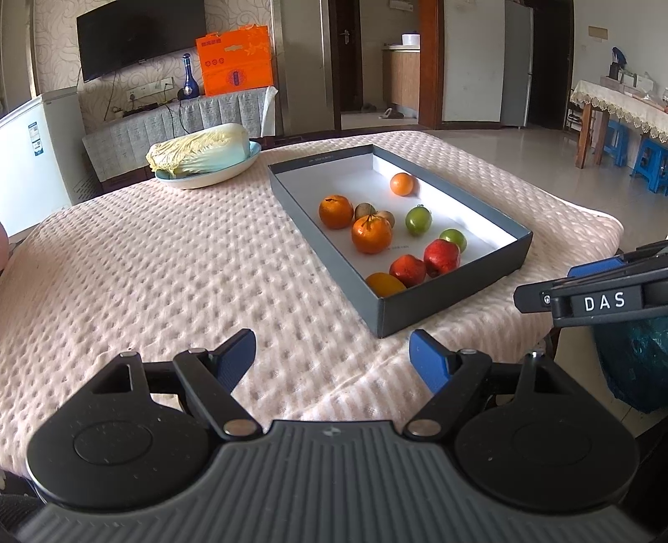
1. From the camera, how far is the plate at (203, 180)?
18.1 inches
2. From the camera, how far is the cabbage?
18.8 inches
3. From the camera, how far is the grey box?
8.2 inches
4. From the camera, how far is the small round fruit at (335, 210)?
12.9 inches
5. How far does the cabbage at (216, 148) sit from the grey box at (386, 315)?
16.7 inches
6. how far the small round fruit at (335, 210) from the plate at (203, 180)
10.3 inches
